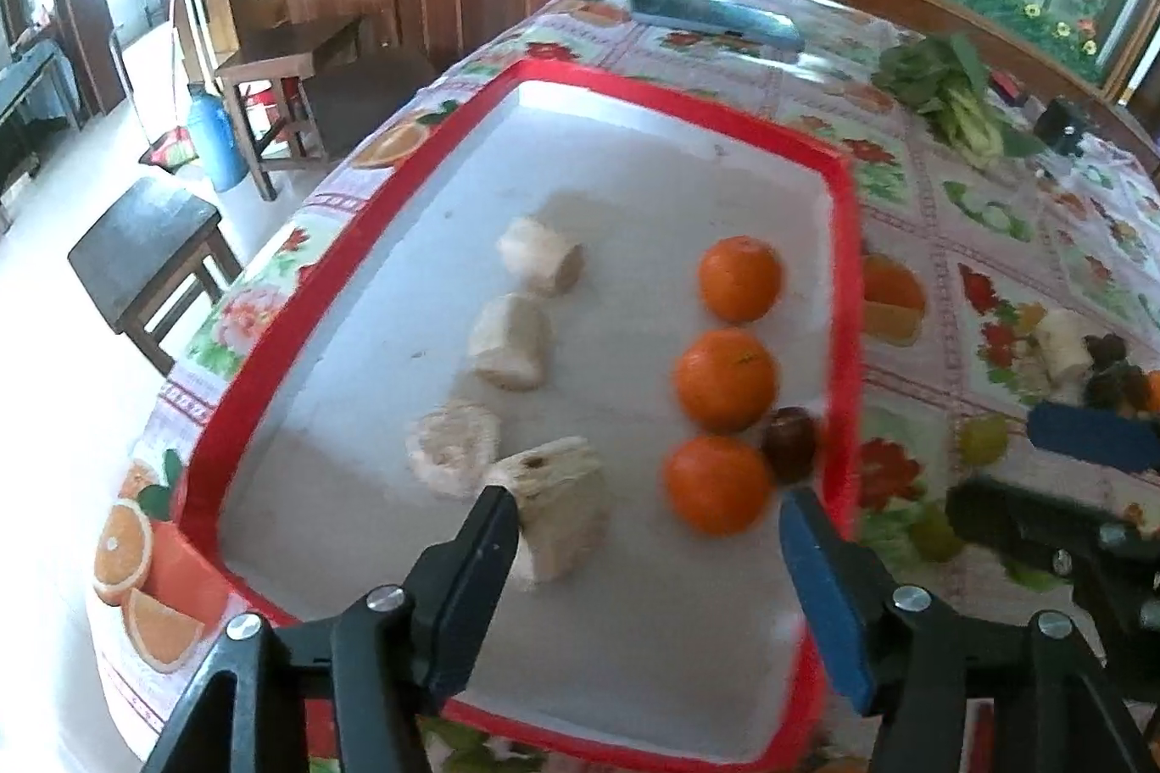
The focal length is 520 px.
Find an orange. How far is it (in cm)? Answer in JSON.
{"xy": [741, 270], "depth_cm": 19.3}
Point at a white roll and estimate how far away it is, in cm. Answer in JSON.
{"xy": [538, 254], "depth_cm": 19.0}
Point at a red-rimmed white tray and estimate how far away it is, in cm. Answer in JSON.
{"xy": [671, 656], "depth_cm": 13.9}
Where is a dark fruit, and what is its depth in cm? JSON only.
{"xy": [789, 438], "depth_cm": 16.2}
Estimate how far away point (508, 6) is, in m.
1.12
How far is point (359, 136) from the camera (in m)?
0.69
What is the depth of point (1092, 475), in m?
0.20
